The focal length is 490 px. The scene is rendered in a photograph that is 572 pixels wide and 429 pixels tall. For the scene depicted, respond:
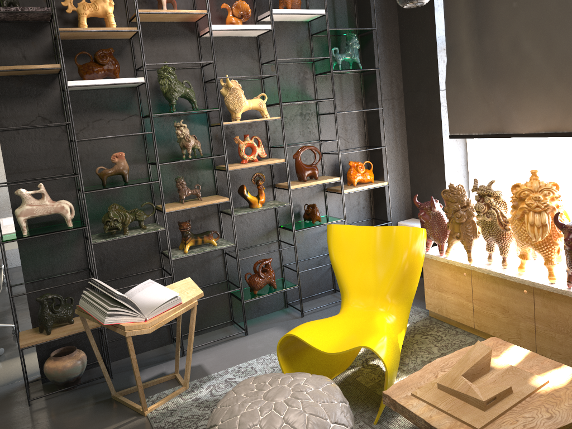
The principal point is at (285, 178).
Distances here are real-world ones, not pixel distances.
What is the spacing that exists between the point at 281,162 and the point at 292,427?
213 cm

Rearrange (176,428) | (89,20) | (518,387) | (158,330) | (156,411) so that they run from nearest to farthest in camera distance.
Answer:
1. (518,387)
2. (176,428)
3. (156,411)
4. (89,20)
5. (158,330)

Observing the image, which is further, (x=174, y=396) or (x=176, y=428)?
(x=174, y=396)

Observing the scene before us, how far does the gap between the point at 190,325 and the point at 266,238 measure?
1.21 metres

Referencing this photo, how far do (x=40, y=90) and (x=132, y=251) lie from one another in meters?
1.26

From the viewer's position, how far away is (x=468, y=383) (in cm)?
217

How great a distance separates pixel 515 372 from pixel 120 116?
287 cm

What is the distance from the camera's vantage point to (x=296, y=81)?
4.16 metres

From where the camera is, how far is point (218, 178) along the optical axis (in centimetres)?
387

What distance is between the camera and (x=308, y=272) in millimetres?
4325

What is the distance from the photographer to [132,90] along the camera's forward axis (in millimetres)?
3520

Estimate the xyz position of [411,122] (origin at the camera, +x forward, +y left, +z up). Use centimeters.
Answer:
(444, -113, 51)

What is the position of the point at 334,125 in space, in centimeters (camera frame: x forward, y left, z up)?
(436, -43, 47)

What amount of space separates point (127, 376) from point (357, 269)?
1.71 meters

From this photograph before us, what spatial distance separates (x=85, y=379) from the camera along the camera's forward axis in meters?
3.35

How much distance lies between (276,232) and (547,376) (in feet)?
7.58

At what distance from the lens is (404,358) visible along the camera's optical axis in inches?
125

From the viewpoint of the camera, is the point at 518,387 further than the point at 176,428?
No

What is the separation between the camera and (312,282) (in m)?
4.35

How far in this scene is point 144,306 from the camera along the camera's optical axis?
9.61 feet

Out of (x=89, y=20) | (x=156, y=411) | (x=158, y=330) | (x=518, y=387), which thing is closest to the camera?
(x=518, y=387)

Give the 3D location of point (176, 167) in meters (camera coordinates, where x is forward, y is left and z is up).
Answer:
(3.71, 0.82, 0.09)

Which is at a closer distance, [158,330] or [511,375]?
[511,375]
